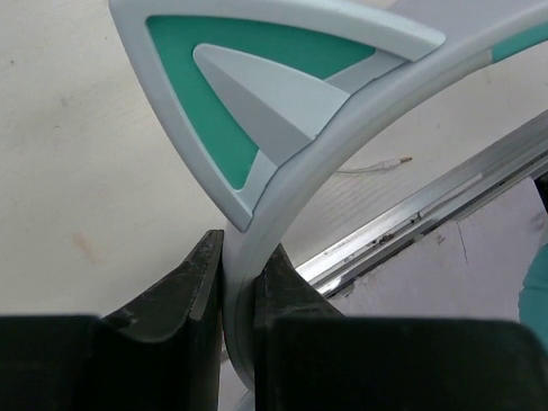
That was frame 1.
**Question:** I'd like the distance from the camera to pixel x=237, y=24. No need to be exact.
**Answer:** ~7 centimeters

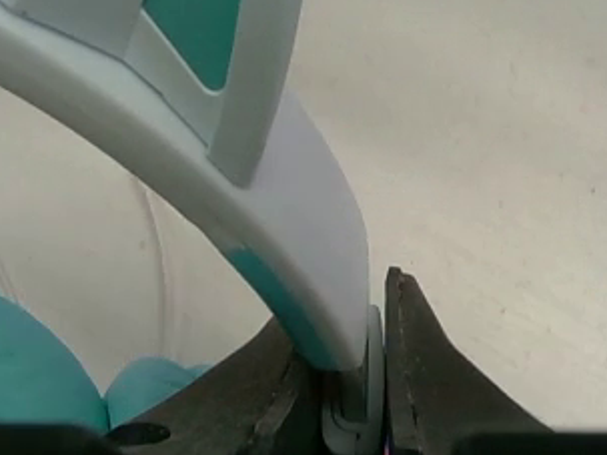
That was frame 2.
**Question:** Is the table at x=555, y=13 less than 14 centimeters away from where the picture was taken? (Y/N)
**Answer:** N

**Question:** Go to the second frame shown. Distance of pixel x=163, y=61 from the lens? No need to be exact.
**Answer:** ~7 centimeters

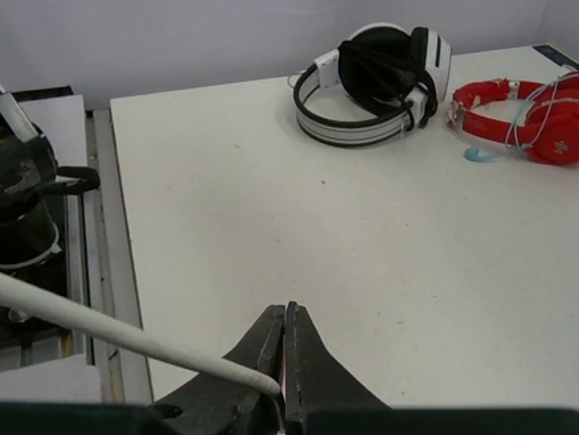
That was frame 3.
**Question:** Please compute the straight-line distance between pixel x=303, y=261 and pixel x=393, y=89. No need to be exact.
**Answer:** ~25 centimeters

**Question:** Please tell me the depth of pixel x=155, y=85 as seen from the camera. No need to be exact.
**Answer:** ~74 centimeters

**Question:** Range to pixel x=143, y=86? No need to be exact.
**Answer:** ~74 centimeters

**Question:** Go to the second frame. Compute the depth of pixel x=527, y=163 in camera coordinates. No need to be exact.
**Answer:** ~32 centimeters

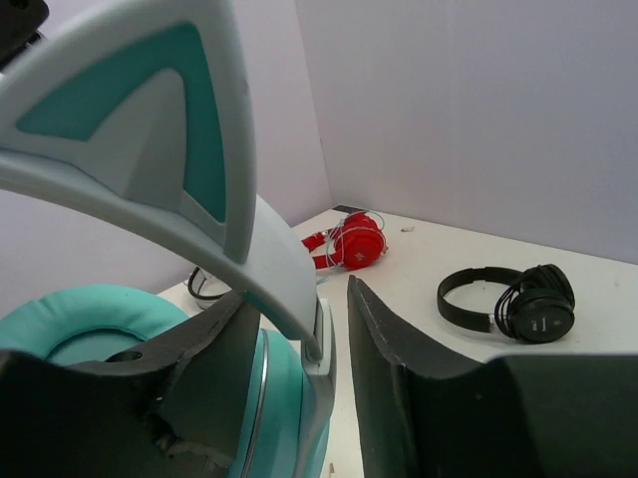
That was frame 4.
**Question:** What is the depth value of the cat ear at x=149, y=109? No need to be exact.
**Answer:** ~6 centimeters

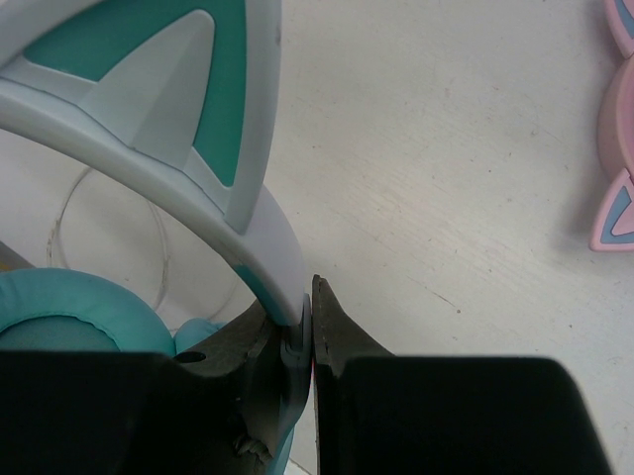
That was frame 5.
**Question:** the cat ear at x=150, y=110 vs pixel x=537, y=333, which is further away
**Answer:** Pixel x=537, y=333

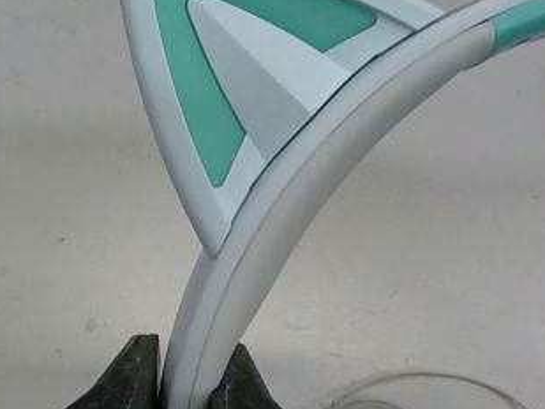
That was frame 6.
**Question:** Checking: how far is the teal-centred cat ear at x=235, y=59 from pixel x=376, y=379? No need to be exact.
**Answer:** ~27 centimeters

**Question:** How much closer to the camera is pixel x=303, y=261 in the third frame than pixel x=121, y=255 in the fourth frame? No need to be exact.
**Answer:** 28 centimeters

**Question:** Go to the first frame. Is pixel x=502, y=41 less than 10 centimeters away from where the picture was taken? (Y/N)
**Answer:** Y

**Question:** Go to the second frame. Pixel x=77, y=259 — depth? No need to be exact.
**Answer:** ~34 centimeters

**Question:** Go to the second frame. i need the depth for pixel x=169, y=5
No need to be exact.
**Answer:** ~7 centimeters

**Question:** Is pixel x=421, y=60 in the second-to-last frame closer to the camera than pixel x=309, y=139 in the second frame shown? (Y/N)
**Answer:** N

